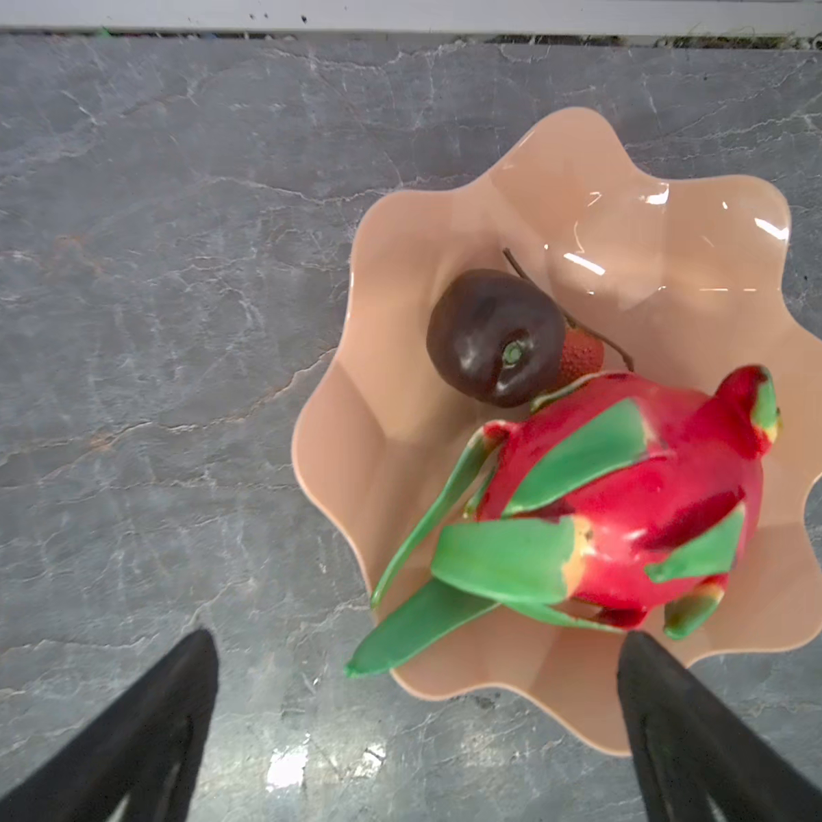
Question: If the picture were rotated 90 degrees to the right, would the red dragon fruit near [626, 498] sit above or below the dark brown ball near [492, 337]?
Answer: below

Question: Suppose you tipped the photo onto its side so its top edge faced right. Which of the dark brown ball near [492, 337] or the red dragon fruit near [626, 498] would sit nearer the right edge?
Answer: the dark brown ball

Question: If the screen darkens row by row starting at the bottom, which of the red dragon fruit near [626, 498] or the dark brown ball near [492, 337] goes dark first?
Answer: the red dragon fruit

Question: Does the small red lumpy fruit near [581, 354] come after or before the image centre in a right-to-left scan?
Answer: before

Question: In image coordinates where x increases rightward, what sign, positive or negative, does the horizontal displacement from the red dragon fruit near [626, 498] to the dark brown ball near [492, 337] have?
Answer: negative

